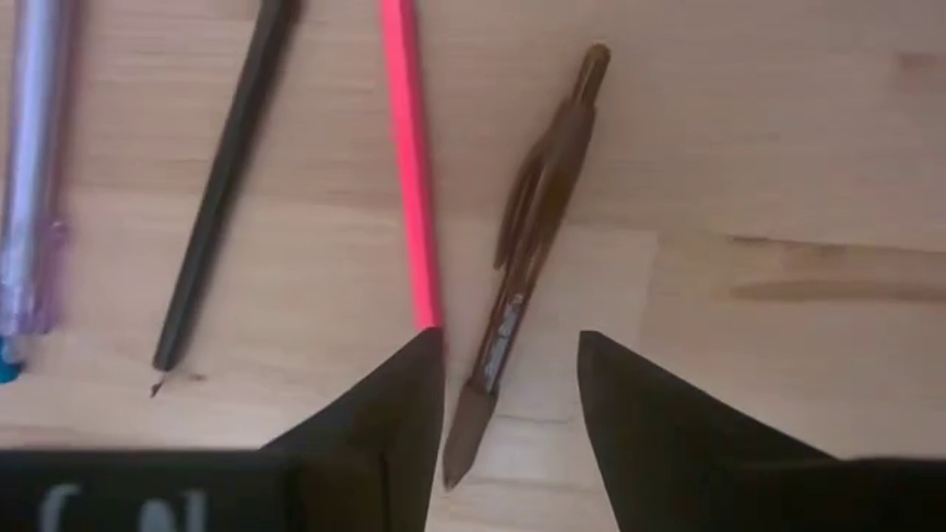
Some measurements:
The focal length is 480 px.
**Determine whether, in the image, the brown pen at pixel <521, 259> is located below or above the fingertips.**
The brown pen at pixel <521, 259> appears above the fingertips in the image.

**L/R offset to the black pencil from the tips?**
Approximately 8.0 cm to the left.

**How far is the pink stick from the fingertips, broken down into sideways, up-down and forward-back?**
Head 2.7 cm to the left, 3.7 cm up and 3.1 cm forward.

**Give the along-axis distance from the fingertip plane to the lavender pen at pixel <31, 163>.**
Approx. 4.0 cm.

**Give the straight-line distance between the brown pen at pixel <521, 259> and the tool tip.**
3.2 cm, roughly.

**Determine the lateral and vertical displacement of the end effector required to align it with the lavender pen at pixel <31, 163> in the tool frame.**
You'd go 13.6 cm to the left and 3.6 cm up.

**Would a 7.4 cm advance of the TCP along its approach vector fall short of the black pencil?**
no

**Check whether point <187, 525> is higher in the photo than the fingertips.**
No.

